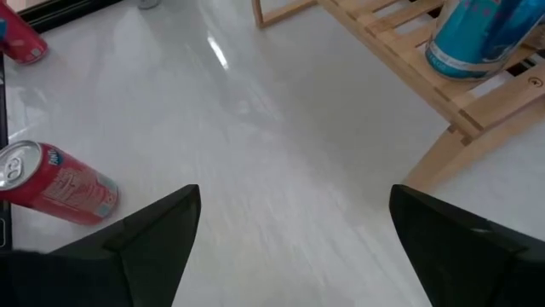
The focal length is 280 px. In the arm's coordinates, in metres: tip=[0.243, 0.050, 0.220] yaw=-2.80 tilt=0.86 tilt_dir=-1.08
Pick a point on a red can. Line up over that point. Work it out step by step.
Red can: at (49, 183)
Spot straight below the gripper: (315, 265)
Error right in the picture: about -0.253 m
Error up in the picture: about 0.064 m
Picture right, in the arm's axes = (cos(yaw), sin(yaw)) = (cos(-2.80), sin(-2.80)) = (-0.942, -0.335)
Picture up, in the arm's axes = (-sin(yaw), cos(yaw)) = (0.335, -0.942)
Move = error right * picture right + error up * picture up = -0.253 * (-0.942, -0.335) + 0.064 * (0.335, -0.942) = (0.260, 0.024) m
New position = tip + move = (0.243, 0.050) + (0.260, 0.024) = (0.503, 0.074) m
Length of the move = sqrt(0.260^2 + 0.024^2) = 0.261 m
Lined up before moving (within 0.02 m)? 0.261 >= 0.02, so no
